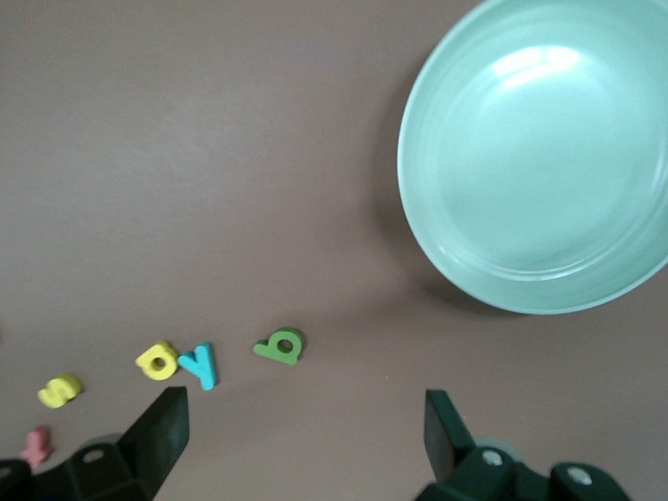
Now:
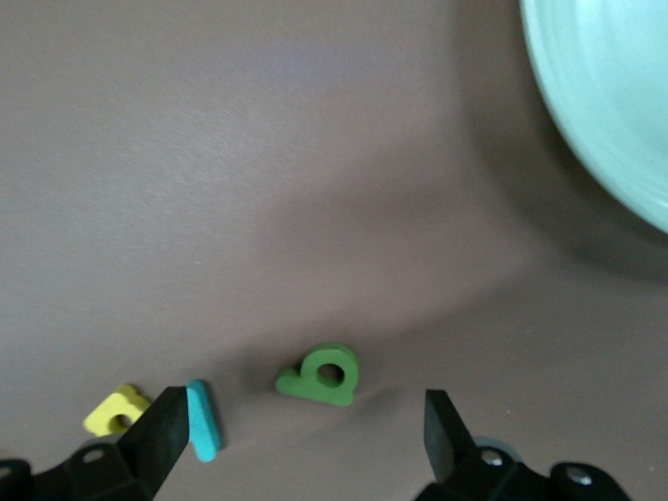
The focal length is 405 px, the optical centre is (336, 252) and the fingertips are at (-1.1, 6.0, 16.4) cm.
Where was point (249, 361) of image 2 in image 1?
[238, 332]
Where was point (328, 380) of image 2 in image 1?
[283, 349]
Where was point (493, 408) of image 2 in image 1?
[378, 374]
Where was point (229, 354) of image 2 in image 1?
[226, 326]
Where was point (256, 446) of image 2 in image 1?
[237, 384]
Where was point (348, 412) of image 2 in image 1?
[293, 369]
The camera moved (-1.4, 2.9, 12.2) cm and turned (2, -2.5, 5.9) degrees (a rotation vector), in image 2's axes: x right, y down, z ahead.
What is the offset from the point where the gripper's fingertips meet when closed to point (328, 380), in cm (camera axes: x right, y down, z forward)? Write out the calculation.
Match in image 1: (283, 349)
Lens distortion: small, but there's too little parallax to triangulate reliably
Estimated depth ≈ 17.2 cm
Right of the camera = (x - centre x) × depth / focal length = (328 - 336) × 17.2 / 405 = -0.3 cm
Down from the camera = (y - centre y) × depth / focal length = (380 - 252) × 17.2 / 405 = 5.4 cm
Offset = (right, down, depth) - fingertips = (-0.3, 5.4, 17.2) - (-1.1, 6.0, 16.4) = (0.8, -0.6, 0.8) cm
Between the fingers? maybe
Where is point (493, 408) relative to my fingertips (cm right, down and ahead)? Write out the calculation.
Match in image 1: (378, 374)
Lens distortion: small
Corrected for the turn = (378, 374) rotated by (-2, 2.5, -5.9) degrees = (410, 384)
Parallax in x = 410 - 493 = -83 px
Pixels from centre = 410 - 336 = 74 px
Depth = (focal length × move right - pixels from centre × move ahead) / parallax = (405 × (-1.4) - 74 × 12.2) / (-83) = (-567 - 902.8) / (-83) = -1469.8 / (-83) = 17.7 cm
Right of the camera = (x - centre x) × depth / focal length = (493 - 336) × 17.7 / 405 = 6.9 cm
Down from the camera = (y - centre y) × depth / focal length = (408 - 252) × 17.7 / 405 = 6.8 cm
Offset = (right, down, depth) - fingertips = (6.9, 6.8, 17.7) - (-1.1, 6.0, 16.4) = (8.0, 0.8, 1.3) cm
Between the fingers? no
